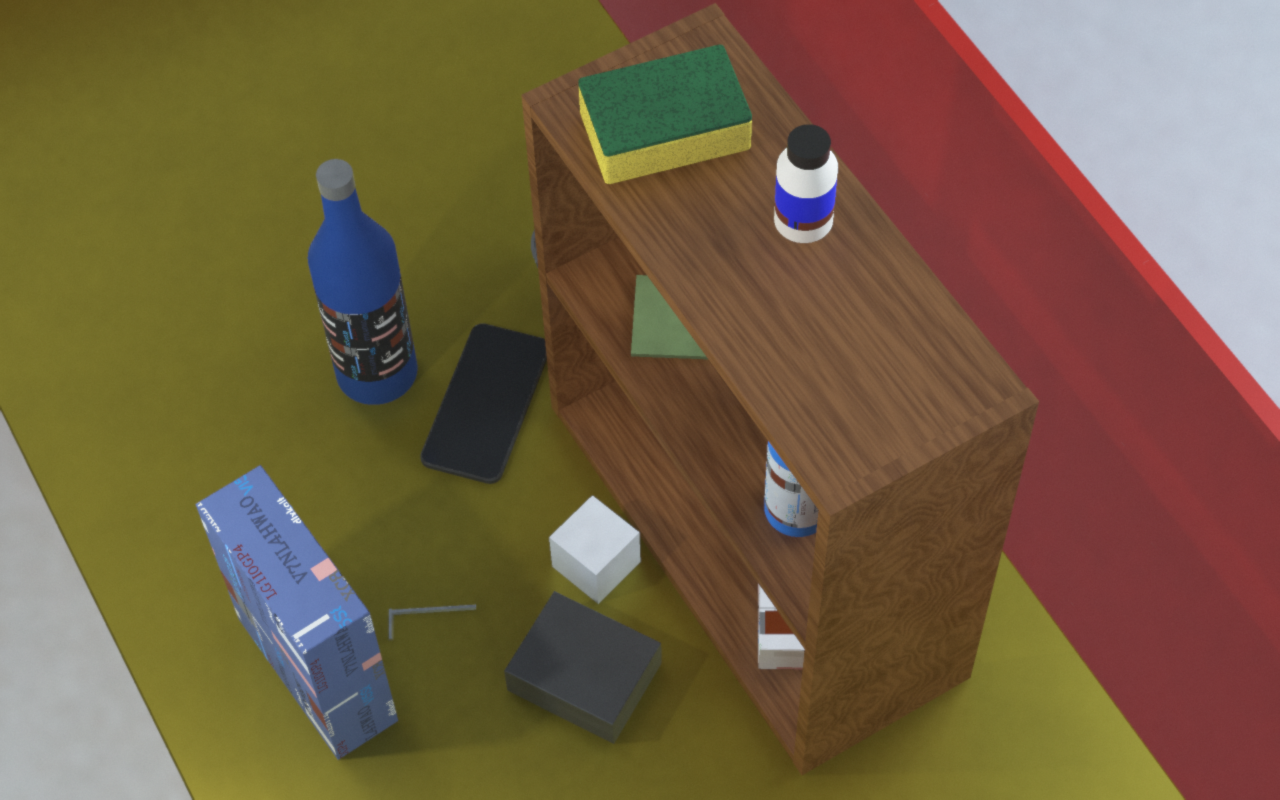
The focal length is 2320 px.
### Between the hex key at (x=422, y=610) and the bottle at (x=360, y=294), what's the distance?
0.28 meters

### What depth does the camera see the cube at (x=595, y=549) at?
1.99 meters

### What distance separates the hex key at (x=422, y=610) from the camera?
2.01 meters

